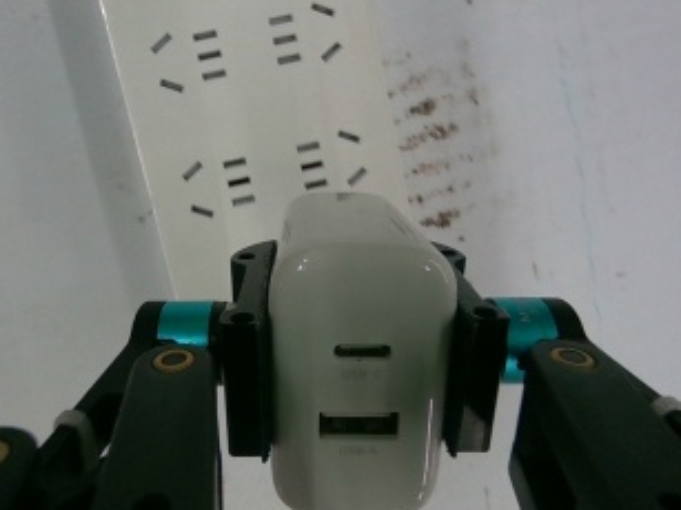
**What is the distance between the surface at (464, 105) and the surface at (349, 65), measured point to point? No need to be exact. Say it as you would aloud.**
sixty millimetres

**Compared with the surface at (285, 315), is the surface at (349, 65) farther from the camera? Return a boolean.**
true

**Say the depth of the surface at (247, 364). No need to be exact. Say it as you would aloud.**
seventy-eight millimetres

